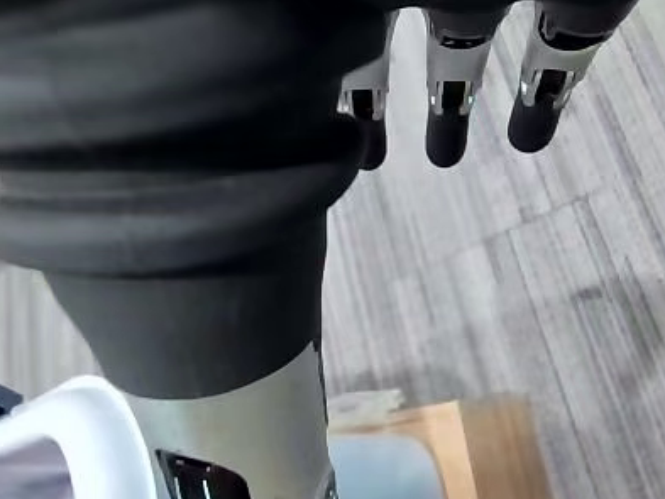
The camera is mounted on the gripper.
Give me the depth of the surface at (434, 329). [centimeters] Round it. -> About 64 cm.
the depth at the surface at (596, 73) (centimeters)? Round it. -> About 58 cm.
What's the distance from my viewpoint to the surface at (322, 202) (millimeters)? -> About 68 mm.
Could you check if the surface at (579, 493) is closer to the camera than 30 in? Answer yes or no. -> Yes.
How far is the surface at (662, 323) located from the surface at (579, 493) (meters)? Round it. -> About 0.19 m.
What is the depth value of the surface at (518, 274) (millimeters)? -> About 588 mm.
